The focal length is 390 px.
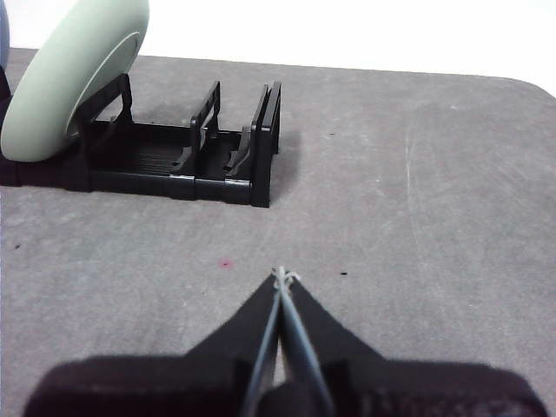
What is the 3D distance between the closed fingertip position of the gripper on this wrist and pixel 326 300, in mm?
148

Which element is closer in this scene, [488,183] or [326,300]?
[326,300]

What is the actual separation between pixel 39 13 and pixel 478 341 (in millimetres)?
830

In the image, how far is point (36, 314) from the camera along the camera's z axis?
0.818 ft

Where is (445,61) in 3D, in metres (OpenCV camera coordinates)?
(0.292, -0.266, 0.716)

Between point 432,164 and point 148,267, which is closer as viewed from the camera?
point 148,267

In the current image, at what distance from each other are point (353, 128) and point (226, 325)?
1.482 ft

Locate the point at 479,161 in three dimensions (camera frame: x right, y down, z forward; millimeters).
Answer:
(222, -53, 451)

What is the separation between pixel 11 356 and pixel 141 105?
15.23 inches

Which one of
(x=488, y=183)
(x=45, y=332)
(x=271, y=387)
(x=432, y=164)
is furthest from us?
(x=432, y=164)

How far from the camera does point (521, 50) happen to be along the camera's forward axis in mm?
696

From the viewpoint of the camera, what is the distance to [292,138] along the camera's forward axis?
18.90 inches

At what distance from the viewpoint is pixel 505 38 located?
2.253ft

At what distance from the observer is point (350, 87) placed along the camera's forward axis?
25.22 inches

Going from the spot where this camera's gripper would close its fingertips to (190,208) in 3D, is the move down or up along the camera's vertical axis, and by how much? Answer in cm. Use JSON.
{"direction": "up", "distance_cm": 2.4}

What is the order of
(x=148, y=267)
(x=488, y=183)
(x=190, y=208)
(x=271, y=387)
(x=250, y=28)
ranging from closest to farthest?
(x=271, y=387), (x=148, y=267), (x=190, y=208), (x=488, y=183), (x=250, y=28)

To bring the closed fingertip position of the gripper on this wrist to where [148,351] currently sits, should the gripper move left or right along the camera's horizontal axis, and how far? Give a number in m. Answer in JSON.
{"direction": "left", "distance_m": 0.081}

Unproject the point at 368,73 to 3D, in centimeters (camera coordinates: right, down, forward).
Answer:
(15.0, -24.0, 70.3)

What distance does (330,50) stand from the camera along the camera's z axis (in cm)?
71.6

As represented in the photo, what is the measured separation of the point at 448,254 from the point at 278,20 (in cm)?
54.3

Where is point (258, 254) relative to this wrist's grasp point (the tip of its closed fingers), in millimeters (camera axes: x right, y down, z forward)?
(-21, 12, 173)

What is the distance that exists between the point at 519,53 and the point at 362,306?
2.161 ft

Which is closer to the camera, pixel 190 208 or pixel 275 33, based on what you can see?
pixel 190 208

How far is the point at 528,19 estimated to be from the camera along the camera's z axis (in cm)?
66.7

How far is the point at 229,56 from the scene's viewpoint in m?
0.727

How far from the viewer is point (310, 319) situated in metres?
0.096

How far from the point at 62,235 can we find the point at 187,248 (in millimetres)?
99
